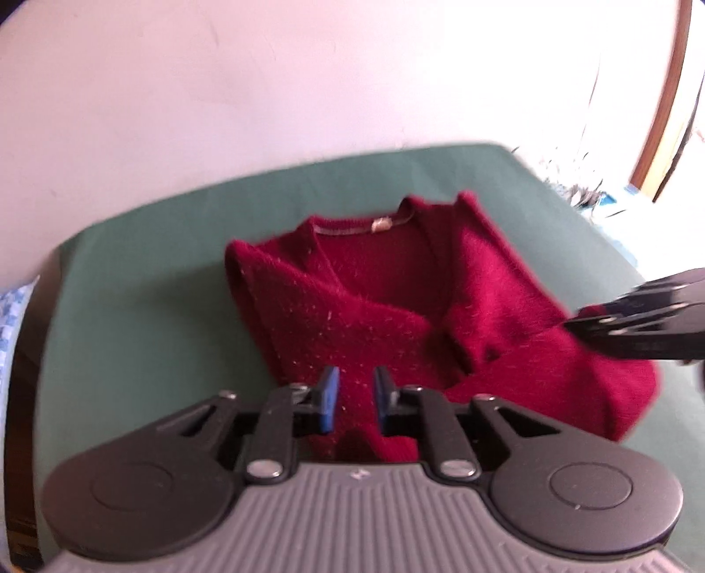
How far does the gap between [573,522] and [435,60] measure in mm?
570

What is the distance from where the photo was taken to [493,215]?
1.123ft

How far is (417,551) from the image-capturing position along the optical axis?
3.9 centimetres

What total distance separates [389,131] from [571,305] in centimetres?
39.8

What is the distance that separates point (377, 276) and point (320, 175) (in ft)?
0.52

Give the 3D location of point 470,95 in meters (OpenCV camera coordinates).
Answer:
(0.188, -0.337, 0.503)

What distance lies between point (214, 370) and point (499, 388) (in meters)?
0.19

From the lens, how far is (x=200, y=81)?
0.34 m

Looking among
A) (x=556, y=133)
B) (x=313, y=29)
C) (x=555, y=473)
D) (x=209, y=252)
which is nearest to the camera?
(x=555, y=473)

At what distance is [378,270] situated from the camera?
0.28 m

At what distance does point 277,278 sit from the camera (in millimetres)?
218

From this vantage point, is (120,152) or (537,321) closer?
(537,321)

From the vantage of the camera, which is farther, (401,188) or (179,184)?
(179,184)

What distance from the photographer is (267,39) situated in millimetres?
335

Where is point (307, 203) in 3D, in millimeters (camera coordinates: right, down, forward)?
(-59, -82, 331)

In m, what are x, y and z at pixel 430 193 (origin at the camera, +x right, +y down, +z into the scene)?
(0.073, -0.102, 0.360)

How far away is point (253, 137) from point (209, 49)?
155 mm

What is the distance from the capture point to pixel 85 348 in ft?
0.65

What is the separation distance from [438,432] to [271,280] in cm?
17.0

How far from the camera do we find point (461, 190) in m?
0.37

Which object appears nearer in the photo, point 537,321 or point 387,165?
point 537,321

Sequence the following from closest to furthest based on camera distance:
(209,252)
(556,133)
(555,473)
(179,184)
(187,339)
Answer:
(555,473), (187,339), (209,252), (179,184), (556,133)

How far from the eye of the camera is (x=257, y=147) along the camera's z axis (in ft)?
1.48
